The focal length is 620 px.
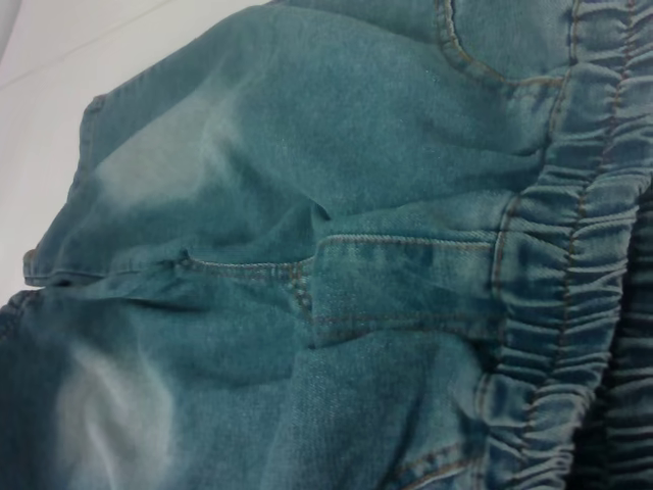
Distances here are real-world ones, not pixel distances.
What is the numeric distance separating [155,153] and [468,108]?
26.2 centimetres

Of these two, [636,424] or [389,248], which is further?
[389,248]

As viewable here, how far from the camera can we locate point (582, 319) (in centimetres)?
21.2

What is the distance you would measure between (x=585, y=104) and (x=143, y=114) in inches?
14.48

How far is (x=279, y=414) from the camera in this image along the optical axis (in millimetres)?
295

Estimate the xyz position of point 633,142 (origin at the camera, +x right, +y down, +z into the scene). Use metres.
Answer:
(0.106, -0.037, 0.220)

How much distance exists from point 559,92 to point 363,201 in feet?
0.300

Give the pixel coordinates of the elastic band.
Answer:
(572,265)

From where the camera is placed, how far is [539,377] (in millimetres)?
212

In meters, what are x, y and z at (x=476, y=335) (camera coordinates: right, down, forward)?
(0.055, 0.034, 0.238)

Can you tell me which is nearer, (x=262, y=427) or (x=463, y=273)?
(x=463, y=273)

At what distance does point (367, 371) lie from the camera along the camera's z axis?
0.832ft

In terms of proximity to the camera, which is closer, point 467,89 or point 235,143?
point 467,89

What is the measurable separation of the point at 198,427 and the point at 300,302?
8.7 cm

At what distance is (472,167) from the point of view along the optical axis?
0.822 feet

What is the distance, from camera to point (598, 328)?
0.686 ft

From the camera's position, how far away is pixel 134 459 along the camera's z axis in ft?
1.192

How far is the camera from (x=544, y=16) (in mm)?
258
